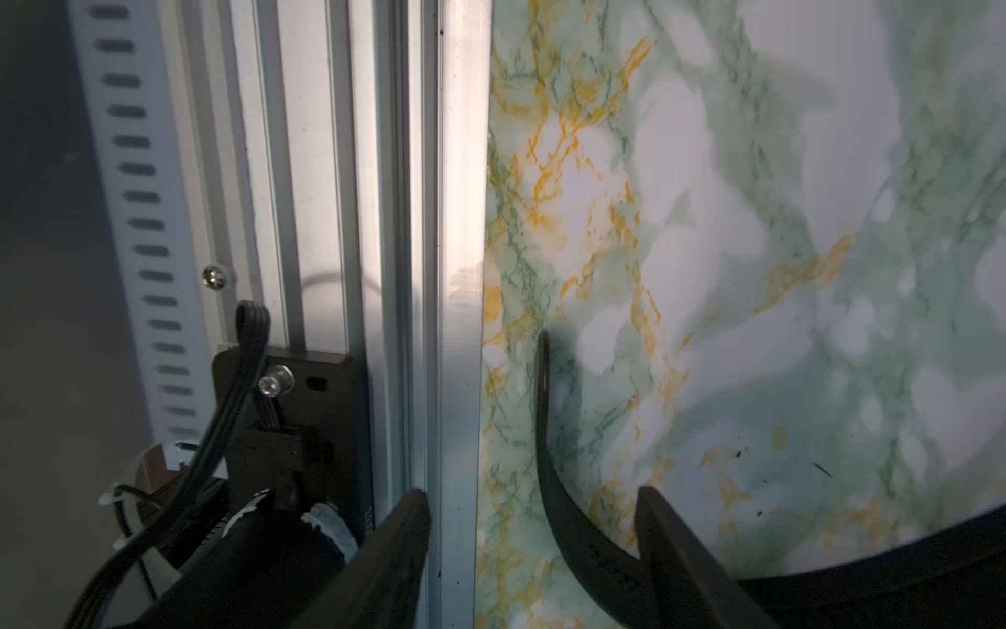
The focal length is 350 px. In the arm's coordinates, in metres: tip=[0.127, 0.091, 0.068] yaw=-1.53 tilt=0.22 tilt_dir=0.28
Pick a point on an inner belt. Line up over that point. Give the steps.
Inner belt: pixel (542, 435)
Where the gripper would land: (528, 399)
Gap right in the image ≈ 0.005 m
Gap up in the image ≈ -0.013 m
Image right, in the arm's axes = (cos(yaw), sin(yaw)) = (cos(-1.53), sin(-1.53)) = (0.041, -0.999)
Image up, in the arm's axes = (-sin(yaw), cos(yaw)) = (0.999, 0.041)
Move = gap right × image right + gap up × image up = 0.005 × (0.041, -0.999) + (-0.013) × (0.999, 0.041) = (-0.013, -0.006) m
New position = tip + move = (0.127, 0.091) + (-0.013, -0.006) = (0.114, 0.085) m
Length of the move = √((-0.013)² + (-0.006)²) = 0.014 m
Lined up already (within 0.02 m)? 0.014 < 0.02, so yes
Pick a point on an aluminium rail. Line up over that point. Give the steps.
Aluminium rail: pixel (381, 218)
Where the gripper would land: (528, 399)
Gap right in the image ≈ -0.060 m
Gap up in the image ≈ 0.070 m
Image right, in the arm's axes = (cos(yaw), sin(yaw)) = (cos(-1.53), sin(-1.53)) = (0.041, -0.999)
Image up, in the arm's axes = (-sin(yaw), cos(yaw)) = (0.999, 0.041)
Move = gap right × image right + gap up × image up = -0.060 × (0.041, -0.999) + 0.070 × (0.999, 0.041) = (0.067, 0.063) m
New position = tip + move = (0.127, 0.091) + (0.067, 0.063) = (0.194, 0.154) m
Length of the move = √(0.067² + 0.063²) = 0.092 m
Lined up already (within 0.02 m)? 0.092 ≥ 0.02, so no
